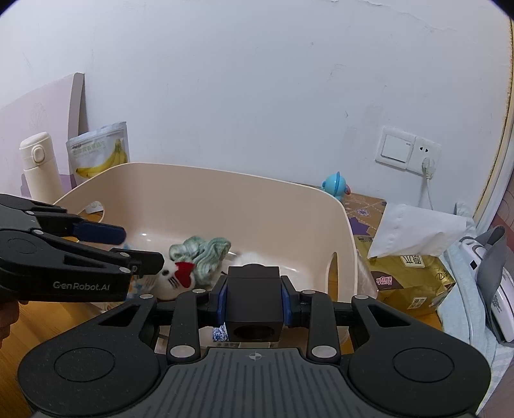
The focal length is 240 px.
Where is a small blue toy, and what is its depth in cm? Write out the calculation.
Pixel: (336, 186)
Edge pixels: (328, 176), (341, 198)
Size in pixels = √((341 − 328)² + (198 − 176)²) = 26 px
Actual size ≈ 5.0 cm
Distance = focal length × actual size / size in pixels = 240 × 5.0 / 26 = 46.2 cm
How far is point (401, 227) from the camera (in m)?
0.213
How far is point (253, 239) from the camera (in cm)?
30.8
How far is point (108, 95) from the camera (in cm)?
48.3
